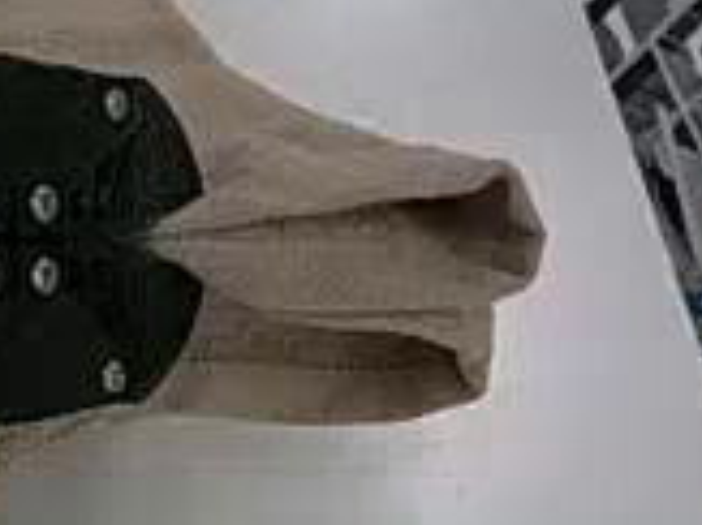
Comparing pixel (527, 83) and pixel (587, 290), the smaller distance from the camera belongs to pixel (587, 290).
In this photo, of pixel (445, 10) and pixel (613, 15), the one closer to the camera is pixel (445, 10).
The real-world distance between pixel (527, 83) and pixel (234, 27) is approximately 201 mm.
